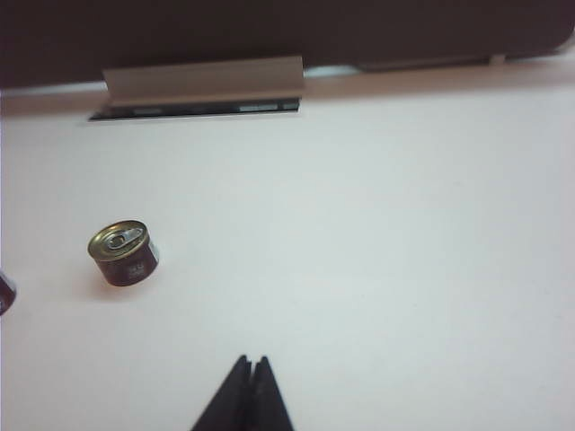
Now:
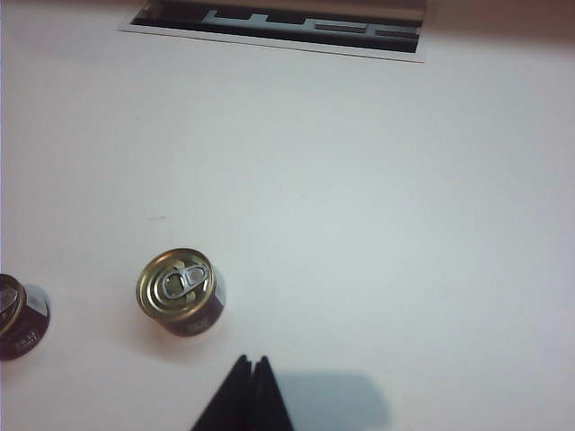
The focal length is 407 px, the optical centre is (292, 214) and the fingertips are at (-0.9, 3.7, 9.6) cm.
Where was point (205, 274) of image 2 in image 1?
[140, 232]
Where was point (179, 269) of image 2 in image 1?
[121, 233]
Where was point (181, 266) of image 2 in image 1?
[123, 231]
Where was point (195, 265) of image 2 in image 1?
[134, 228]
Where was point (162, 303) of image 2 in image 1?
[108, 251]
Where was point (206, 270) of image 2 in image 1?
[141, 230]
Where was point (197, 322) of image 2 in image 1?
[135, 265]
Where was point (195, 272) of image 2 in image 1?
[133, 232]
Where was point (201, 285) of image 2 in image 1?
[138, 238]
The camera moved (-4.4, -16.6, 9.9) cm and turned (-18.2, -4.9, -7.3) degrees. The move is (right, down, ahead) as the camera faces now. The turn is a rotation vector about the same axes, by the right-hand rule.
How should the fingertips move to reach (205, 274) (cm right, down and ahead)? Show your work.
In image 1: (140, 232)
Lens distortion: small
Without the rotation = (140, 232) rotated by (18.2, 4.9, 7.3) degrees = (180, 83)
Disparity in y = 83 - 274 = -191 px
Pixels from centre = 83 - 214 = -131 px
Depth = (focal length · move down - pixels from centre · move ahead) / disparity = (407 · (-16.6) - (-131) · 9.9) / (-191) = (-6756.2 - (-1296.9)) / (-191) = -5459.3 / (-191) = 28.6 cm
Right of the camera = (x - centre x) · depth / focal length = (205 - 292) · 28.6 / 407 = -6.1 cm
Down from the camera = (y - centre y) · depth / focal length = (274 - 214) · 28.6 / 407 = 4.2 cm
From the fingertips = (right, down, depth) - fingertips = (-6.1, 4.2, 28.6) - (-0.9, 3.7, 9.6) = (-5.2, 0.5, 19.0) cm
Is that point where the fingertips would close? no
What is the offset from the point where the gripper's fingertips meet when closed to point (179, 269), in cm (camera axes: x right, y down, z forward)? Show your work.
In image 1: (121, 233)
Lens distortion: small
Without the rotation = (121, 233) rotated by (18.2, 4.9, 7.3) degrees = (162, 82)
Disparity in y = 82 - 269 = -187 px
Pixels from centre = 82 - 214 = -132 px
Depth = (focal length · move down - pixels from centre · move ahead) / disparity = (407 · (-16.6) - (-132) · 9.9) / (-187) = (-6756.2 - (-1306.8)) / (-187) = -5449.4 / (-187) = 29.1 cm
Right of the camera = (x - centre x) · depth / focal length = (179 - 292) · 29.1 / 407 = -8.1 cm
Down from the camera = (y - centre y) · depth / focal length = (269 - 214) · 29.1 / 407 = 3.9 cm
From the fingertips = (right, down, depth) - fingertips = (-8.1, 3.9, 29.1) - (-0.9, 3.7, 9.6) = (-7.2, 0.2, 19.5) cm
Is that point where the fingertips would close? no
